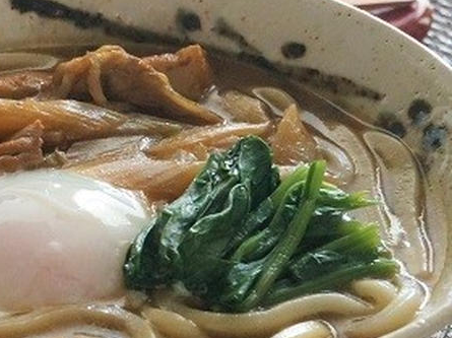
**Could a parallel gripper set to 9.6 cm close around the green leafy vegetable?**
Yes.

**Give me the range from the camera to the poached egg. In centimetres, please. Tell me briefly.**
The poached egg has a depth from the camera of 49.4 cm.

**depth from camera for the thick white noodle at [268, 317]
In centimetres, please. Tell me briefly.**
The camera sees the thick white noodle at [268, 317] at a depth of 47.9 cm.

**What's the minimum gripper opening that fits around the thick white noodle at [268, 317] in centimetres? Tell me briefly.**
The thick white noodle at [268, 317] is approximately 0.6 cm in width.

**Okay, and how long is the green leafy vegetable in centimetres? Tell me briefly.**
The estimated length of the green leafy vegetable is 6.5 cm.

